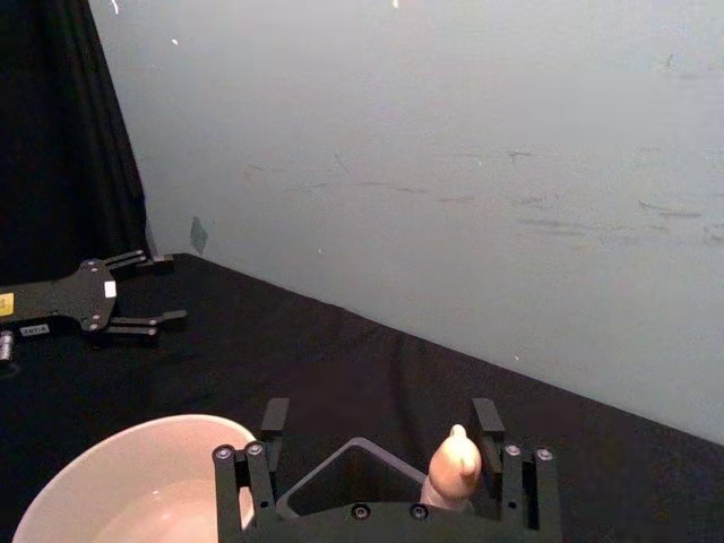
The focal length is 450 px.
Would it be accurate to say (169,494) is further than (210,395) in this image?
No

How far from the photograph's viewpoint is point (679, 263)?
33.8cm

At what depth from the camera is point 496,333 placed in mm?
468

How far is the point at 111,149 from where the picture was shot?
2.921 ft

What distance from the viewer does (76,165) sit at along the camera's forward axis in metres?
0.896

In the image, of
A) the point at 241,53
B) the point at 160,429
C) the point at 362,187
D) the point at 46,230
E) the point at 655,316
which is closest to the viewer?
the point at 160,429

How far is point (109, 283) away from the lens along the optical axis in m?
0.376

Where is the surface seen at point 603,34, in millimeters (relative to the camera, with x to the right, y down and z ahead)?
(179, -174, 323)

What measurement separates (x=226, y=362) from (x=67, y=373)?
18.3 cm

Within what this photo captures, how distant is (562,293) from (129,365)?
0.472 metres

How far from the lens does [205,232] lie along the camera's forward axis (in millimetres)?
817

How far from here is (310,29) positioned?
1.653ft

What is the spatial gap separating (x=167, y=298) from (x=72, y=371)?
7.85 inches

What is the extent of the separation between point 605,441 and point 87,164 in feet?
3.207

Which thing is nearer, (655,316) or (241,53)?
(655,316)

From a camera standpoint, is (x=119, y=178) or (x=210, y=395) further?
(x=119, y=178)

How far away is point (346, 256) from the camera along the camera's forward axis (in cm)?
58.4

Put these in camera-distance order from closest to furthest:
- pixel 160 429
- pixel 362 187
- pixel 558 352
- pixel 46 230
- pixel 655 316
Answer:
pixel 160 429
pixel 655 316
pixel 558 352
pixel 362 187
pixel 46 230

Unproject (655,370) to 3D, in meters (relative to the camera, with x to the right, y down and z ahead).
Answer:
(0.251, 0.084, 0.374)

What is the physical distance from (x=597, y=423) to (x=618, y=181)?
0.662ft

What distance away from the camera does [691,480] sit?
0.318 meters

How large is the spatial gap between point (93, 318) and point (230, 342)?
8.50 inches

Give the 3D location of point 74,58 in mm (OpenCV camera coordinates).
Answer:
(-535, -401, 828)
